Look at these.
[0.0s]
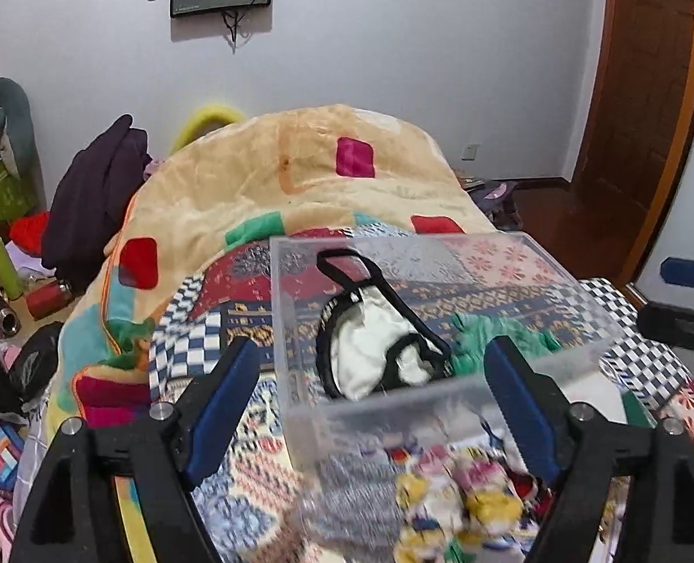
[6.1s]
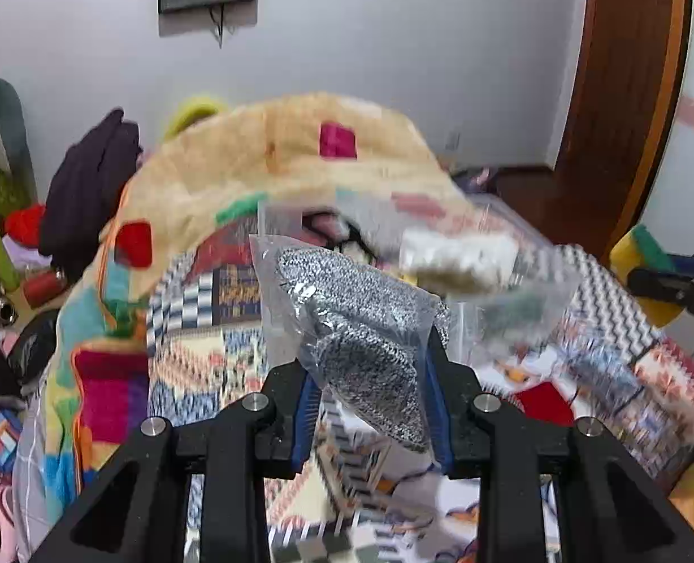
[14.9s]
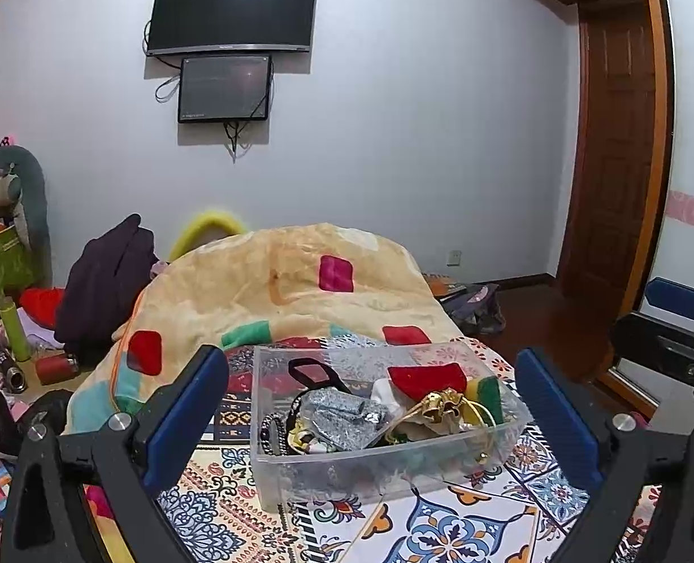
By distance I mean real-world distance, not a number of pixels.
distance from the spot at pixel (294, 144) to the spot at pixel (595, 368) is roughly 178 cm
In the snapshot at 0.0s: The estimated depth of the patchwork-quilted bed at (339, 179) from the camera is 65 cm.
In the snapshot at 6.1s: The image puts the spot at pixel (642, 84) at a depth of 113 cm.
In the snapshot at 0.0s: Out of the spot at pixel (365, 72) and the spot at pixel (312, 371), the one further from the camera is the spot at pixel (365, 72).
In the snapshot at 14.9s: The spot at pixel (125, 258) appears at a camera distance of 77 cm.
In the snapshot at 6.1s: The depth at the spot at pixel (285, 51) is 122 cm.
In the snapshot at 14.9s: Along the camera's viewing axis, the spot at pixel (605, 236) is 169 cm out.
